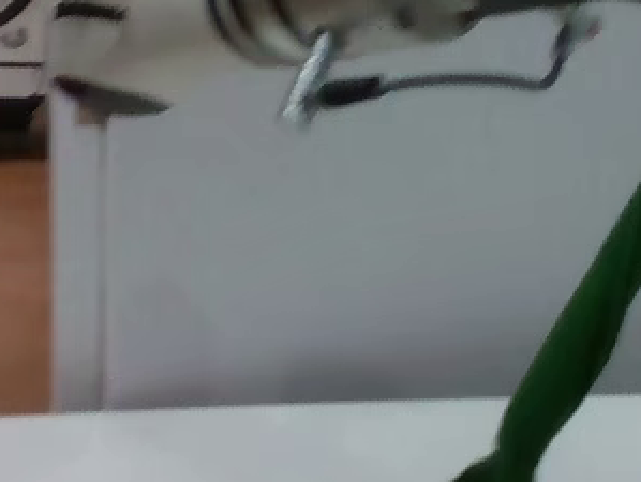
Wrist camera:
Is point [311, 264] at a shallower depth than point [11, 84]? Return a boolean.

true

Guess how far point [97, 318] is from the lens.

approx. 84.1 cm

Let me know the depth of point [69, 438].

approx. 77.0 cm

